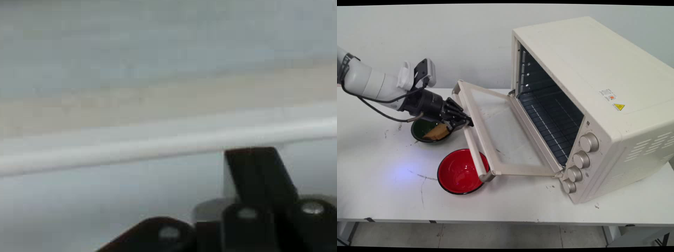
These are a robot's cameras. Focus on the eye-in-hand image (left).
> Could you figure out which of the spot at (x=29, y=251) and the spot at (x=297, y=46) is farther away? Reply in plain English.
The spot at (x=297, y=46) is further away.
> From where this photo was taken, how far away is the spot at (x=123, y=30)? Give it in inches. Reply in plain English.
15.9 inches.
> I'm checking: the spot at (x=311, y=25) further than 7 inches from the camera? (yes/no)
yes
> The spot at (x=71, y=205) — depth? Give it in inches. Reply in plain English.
Roughly 14.0 inches from the viewpoint.
